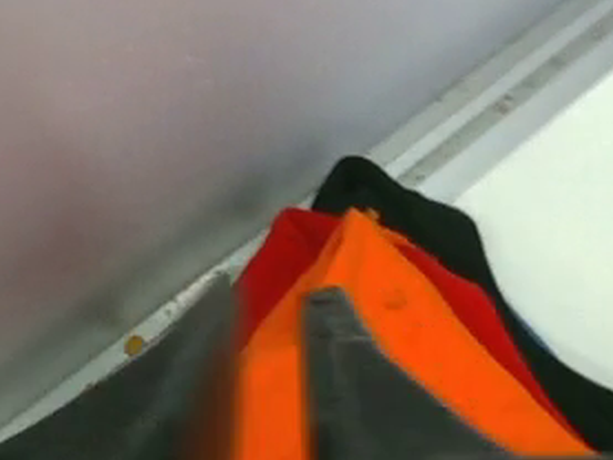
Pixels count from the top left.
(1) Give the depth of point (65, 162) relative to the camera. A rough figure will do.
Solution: about 29 centimeters
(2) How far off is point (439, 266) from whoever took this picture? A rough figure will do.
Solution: about 35 centimeters
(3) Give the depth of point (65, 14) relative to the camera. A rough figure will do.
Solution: about 23 centimeters
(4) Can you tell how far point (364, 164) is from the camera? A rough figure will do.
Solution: about 40 centimeters
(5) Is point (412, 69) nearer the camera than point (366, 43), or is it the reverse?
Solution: point (366, 43)
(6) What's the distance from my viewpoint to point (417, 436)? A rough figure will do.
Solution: about 8 centimeters
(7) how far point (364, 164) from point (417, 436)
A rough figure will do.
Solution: about 32 centimeters
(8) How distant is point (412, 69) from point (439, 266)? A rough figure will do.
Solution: about 13 centimeters
